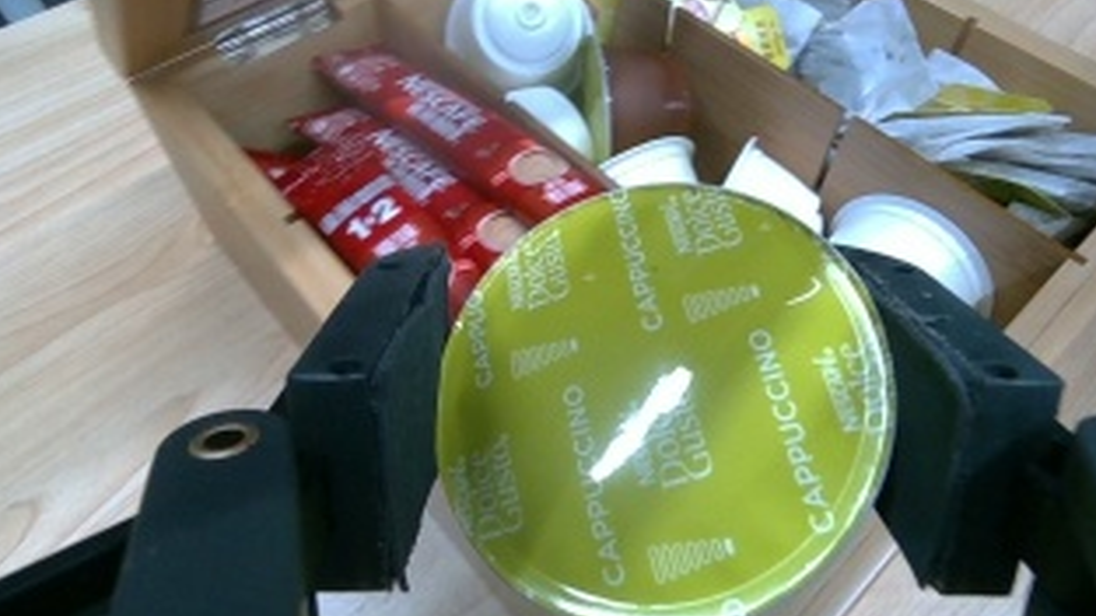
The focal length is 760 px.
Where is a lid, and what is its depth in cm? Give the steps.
Location: (667, 411)
Endpoints: (439, 411), (891, 411)
Size in pixels = 891 − 439 = 452 px
Actual size ≈ 4.4 cm
Distance = focal length × actual size / size in pixels = 760 × 4.4 / 452 = 7.4 cm
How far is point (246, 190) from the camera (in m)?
0.195
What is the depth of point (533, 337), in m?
0.080
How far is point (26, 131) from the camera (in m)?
0.310
